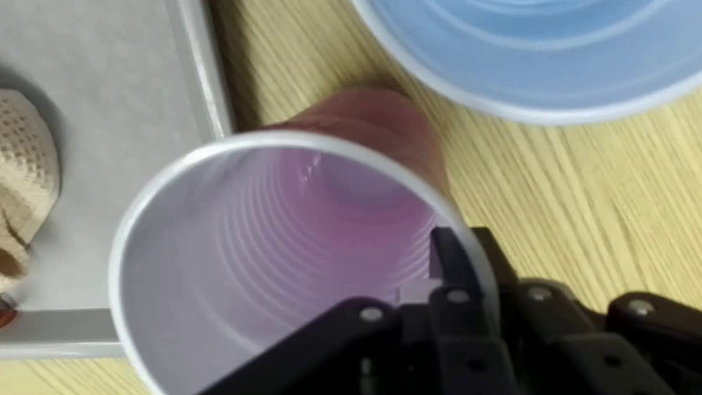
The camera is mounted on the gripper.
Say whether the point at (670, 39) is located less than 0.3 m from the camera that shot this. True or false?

True.

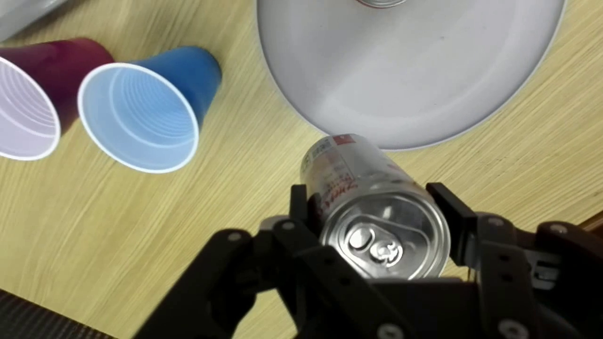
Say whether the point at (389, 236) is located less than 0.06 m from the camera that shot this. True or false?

False.

